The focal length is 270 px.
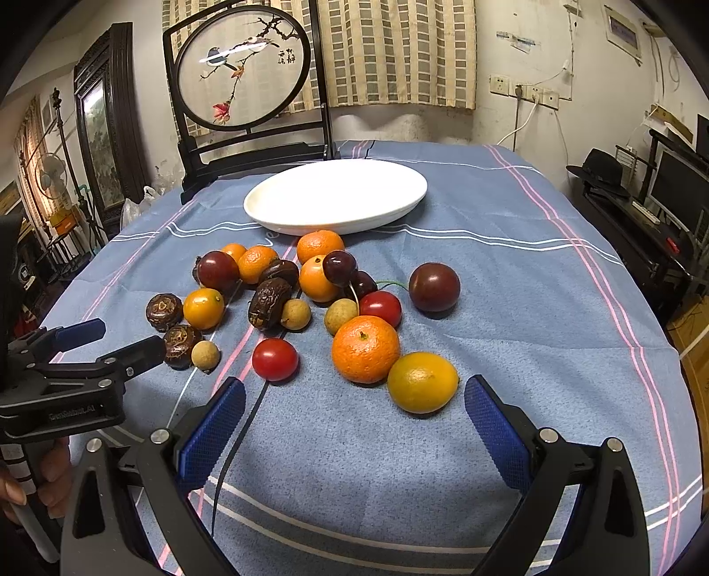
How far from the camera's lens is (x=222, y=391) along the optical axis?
0.303 ft

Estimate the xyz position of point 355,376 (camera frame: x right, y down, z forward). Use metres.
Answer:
(0.000, 0.046, 0.163)

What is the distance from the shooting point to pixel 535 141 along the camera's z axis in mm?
865

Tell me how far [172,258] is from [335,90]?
1.006 meters

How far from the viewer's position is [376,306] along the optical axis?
19.3 centimetres

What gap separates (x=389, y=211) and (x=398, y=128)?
98.3 cm

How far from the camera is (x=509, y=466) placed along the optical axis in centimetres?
6.6

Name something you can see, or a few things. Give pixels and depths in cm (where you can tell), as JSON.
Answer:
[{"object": "round painted screen", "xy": [242, 73]}, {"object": "yellow citrus", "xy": [422, 381], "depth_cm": 13.8}]

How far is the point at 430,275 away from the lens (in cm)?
19.7

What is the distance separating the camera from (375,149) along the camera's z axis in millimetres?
591

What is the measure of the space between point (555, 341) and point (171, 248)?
487 mm

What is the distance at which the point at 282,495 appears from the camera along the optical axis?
12.0 cm

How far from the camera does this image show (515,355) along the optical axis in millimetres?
173

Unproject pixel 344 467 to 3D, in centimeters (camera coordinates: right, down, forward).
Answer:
(-0.7, 9.3, 13.3)

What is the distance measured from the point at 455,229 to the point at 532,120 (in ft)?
3.558

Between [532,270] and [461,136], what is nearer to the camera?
[532,270]

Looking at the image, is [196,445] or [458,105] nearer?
[196,445]

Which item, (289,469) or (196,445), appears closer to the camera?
(196,445)
